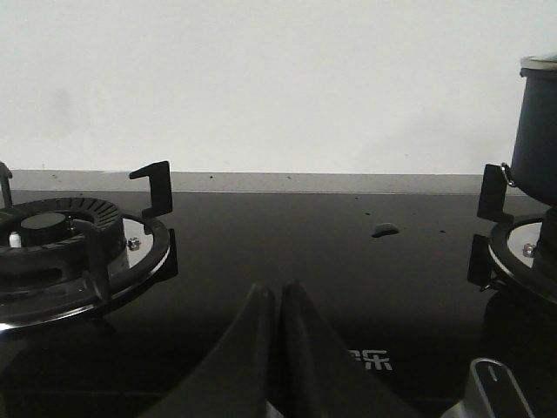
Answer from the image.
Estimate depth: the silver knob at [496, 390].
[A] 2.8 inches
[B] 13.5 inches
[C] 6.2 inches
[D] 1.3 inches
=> [C]
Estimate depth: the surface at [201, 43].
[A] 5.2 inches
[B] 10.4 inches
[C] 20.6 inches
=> [C]
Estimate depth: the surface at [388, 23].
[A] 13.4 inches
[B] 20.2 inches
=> [B]
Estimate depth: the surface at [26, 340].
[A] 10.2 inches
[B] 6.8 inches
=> [A]
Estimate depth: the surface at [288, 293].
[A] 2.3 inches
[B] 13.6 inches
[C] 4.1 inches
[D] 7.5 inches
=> [C]
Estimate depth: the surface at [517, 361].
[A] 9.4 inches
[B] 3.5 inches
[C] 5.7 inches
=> [A]
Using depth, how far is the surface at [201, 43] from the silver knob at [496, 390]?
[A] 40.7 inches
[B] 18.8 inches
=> [B]
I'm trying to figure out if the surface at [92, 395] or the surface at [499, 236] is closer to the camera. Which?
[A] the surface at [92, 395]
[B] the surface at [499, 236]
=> [A]
